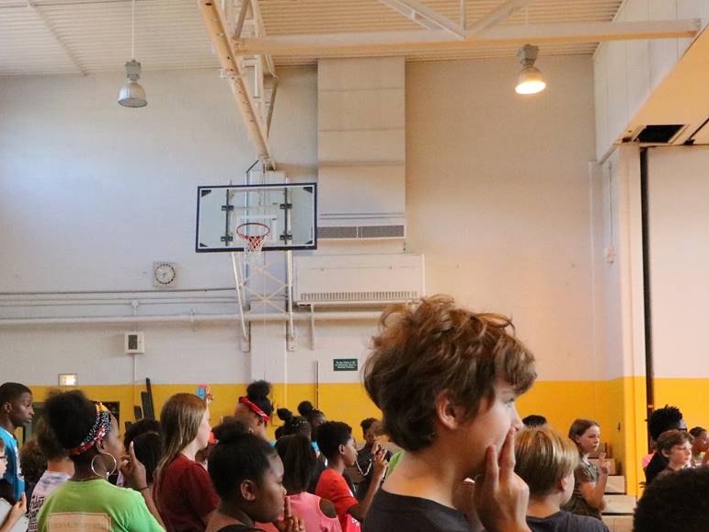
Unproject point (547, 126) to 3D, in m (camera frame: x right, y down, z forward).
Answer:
(2.57, -1.82, 13.06)

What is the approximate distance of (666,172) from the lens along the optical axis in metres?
11.8

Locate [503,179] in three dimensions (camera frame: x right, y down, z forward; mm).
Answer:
(1988, -1115, 12994)

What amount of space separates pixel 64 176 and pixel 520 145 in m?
6.45

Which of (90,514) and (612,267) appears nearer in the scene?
(90,514)

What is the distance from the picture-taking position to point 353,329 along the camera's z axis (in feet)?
41.5

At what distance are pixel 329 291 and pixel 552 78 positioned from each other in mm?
4162

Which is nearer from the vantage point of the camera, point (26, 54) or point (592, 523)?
point (592, 523)

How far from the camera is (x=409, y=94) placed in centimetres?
1320

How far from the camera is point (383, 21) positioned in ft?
38.5

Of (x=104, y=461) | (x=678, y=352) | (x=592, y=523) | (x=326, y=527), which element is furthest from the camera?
(x=678, y=352)

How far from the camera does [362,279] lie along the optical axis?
12.4 meters

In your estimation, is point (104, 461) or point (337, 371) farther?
point (337, 371)

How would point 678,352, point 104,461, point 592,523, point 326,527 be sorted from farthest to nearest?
point 678,352, point 326,527, point 104,461, point 592,523

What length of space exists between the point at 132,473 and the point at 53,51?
958 centimetres

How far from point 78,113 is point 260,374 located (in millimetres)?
4655

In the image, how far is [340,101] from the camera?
12852 millimetres

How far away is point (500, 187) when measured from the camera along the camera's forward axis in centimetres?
1296

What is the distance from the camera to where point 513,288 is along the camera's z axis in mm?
12697

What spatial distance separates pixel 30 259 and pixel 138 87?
349 centimetres

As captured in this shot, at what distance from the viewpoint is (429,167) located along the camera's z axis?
13.0 metres

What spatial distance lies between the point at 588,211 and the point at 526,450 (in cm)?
1058

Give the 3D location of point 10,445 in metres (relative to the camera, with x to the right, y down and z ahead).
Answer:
(-1.60, 0.83, 4.08)
